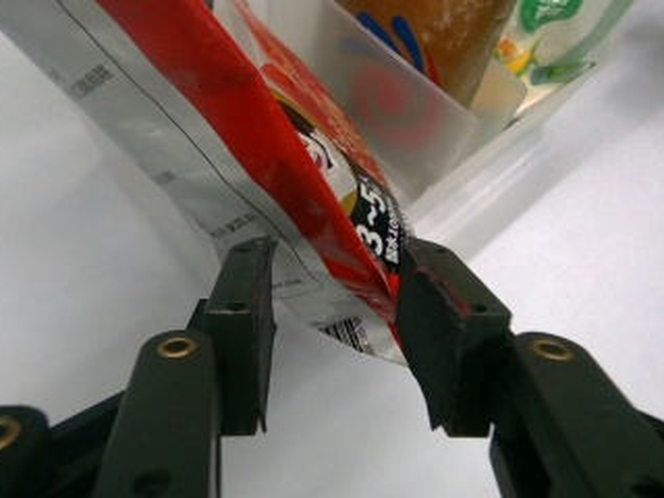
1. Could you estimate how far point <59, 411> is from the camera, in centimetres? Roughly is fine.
16 centimetres
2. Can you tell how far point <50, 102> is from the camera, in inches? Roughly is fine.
9 inches
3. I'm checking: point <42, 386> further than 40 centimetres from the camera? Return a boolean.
false
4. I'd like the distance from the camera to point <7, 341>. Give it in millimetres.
168 millimetres
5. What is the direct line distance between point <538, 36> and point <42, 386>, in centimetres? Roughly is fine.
25 centimetres
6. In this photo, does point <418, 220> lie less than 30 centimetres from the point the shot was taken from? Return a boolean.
true
